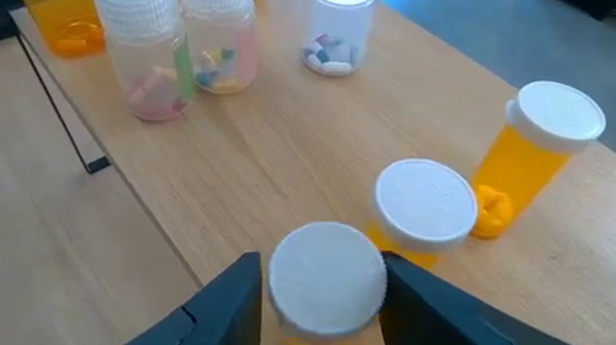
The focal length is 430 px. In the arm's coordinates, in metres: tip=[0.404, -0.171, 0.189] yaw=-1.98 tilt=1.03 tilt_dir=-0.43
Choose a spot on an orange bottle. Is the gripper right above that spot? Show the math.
Orange bottle: pixel (325, 291)
Going straight down, the gripper lands at: (326, 268)
Offset right in the picture ≈ -0.002 m
Offset up in the picture ≈ -0.012 m
Picture right, in the arm's axes = (cos(yaw), sin(yaw)) = (cos(-1.98), sin(-1.98)) = (-0.398, -0.917)
Picture up, in the arm's axes = (-sin(yaw), cos(yaw)) = (0.917, -0.398)
Move = offset right × picture right + offset up × picture up = -0.002 × (-0.398, -0.917) + (-0.012) × (0.917, -0.398) = (-0.010, 0.007) m
Target = tip + move = (0.404, -0.171) + (-0.010, 0.007) = (0.394, -0.164) m
Length of the move = √((-0.010)² + 0.007²) = 0.012 m
Lined up (within 0.02 m)? 0.012 < 0.02, so yes
